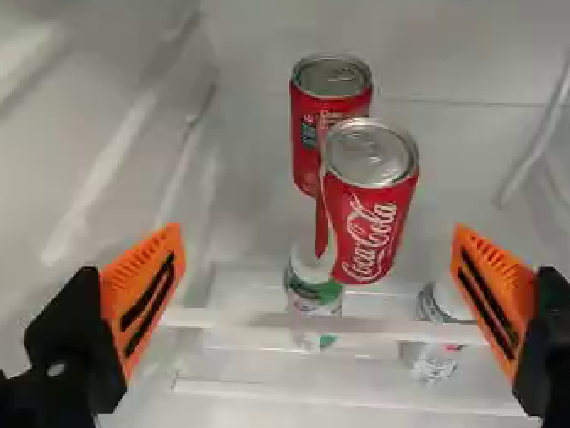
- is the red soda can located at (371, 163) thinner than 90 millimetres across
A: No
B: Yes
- B
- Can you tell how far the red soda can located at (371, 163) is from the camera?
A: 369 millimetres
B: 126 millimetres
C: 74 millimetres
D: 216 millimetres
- D
